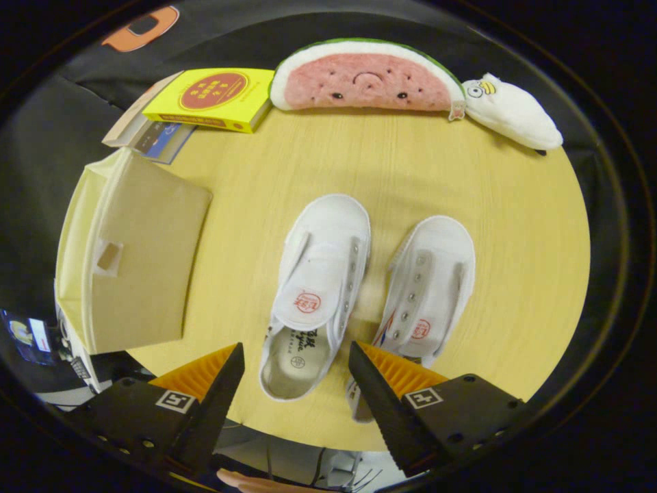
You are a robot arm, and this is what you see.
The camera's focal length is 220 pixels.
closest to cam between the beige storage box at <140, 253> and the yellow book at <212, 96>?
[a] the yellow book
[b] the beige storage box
[b]
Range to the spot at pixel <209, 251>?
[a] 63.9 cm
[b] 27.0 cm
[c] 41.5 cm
[b]
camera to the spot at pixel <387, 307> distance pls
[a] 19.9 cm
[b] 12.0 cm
[a]
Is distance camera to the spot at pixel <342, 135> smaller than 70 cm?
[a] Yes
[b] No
[a]
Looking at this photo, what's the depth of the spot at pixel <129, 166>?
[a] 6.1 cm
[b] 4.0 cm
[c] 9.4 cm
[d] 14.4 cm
[d]
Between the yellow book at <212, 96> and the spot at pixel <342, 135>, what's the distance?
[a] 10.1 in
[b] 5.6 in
[a]
